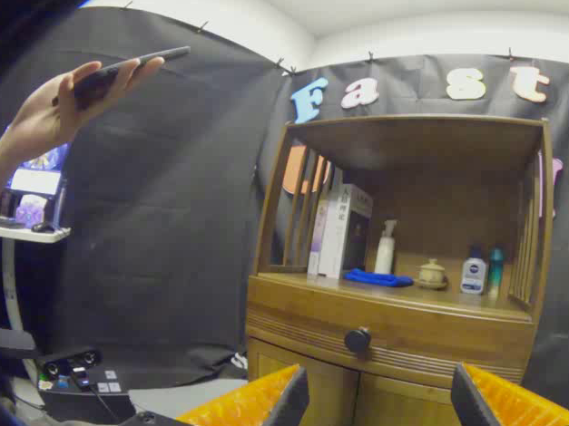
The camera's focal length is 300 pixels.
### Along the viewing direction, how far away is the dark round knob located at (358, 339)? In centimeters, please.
approx. 42 cm

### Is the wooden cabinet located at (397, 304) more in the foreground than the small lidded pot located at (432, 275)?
yes

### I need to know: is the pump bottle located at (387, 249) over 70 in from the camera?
no

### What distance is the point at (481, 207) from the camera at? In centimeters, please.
approx. 69 cm

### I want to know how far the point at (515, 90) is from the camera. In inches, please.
approx. 36 in

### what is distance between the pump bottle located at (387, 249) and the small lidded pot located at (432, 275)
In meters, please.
approx. 0.15 m

